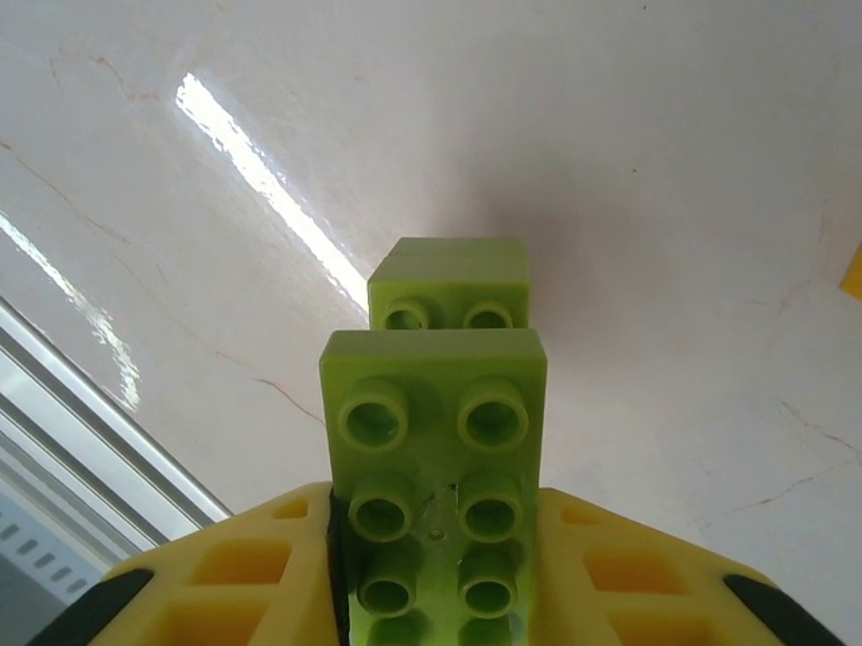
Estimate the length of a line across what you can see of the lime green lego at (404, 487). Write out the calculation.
True size ~ 3.1 cm
Endpoints: (334, 487), (536, 487)
Size in the image = 536 - 334 = 202 px
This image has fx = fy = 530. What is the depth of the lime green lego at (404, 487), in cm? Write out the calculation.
Distance = focal length * true size / size in the image = 530 * 3.1 / 202 = 8.1 cm
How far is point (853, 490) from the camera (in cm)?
19.5
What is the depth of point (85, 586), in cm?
27.9
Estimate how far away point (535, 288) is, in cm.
17.9
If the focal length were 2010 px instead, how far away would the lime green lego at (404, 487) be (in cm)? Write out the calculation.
Distance = focal length * true size / size in the image = 2010 * 3.1 / 202 = 30.8 cm
